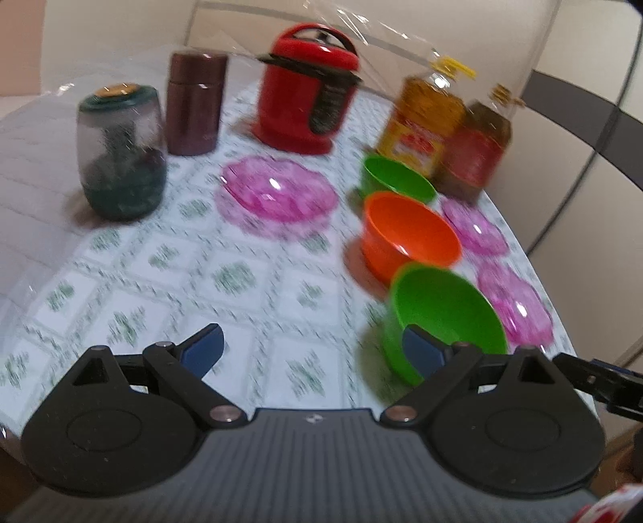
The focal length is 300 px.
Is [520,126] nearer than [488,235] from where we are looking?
No

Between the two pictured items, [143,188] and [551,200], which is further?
[551,200]

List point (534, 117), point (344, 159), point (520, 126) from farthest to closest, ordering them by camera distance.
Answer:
point (520, 126)
point (534, 117)
point (344, 159)

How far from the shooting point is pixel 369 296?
370 mm

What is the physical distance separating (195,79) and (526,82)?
2.259 metres

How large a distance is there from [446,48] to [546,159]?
0.960 m

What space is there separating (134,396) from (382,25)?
205.5cm

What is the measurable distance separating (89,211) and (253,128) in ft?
1.439

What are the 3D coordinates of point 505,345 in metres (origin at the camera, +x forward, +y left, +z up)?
(0.261, -0.204, -0.097)

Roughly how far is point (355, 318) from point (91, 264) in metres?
0.309

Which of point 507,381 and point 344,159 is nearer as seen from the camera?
point 507,381

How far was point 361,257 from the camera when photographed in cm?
42.6

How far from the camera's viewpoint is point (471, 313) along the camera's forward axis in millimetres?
315

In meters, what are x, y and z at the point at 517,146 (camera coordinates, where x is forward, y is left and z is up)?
(1.611, -1.400, 0.737)

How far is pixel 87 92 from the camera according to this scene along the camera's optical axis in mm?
624

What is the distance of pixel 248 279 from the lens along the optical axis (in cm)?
33.3

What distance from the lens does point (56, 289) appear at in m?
0.227

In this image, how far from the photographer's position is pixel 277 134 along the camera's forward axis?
60.7 cm

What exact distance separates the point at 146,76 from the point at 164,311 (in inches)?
39.54

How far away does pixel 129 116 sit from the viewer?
0.257m

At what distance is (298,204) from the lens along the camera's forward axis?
1.579 ft

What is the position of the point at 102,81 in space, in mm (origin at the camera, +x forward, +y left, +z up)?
(714, 728, 597)

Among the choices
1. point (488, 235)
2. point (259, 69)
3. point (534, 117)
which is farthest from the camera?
point (534, 117)
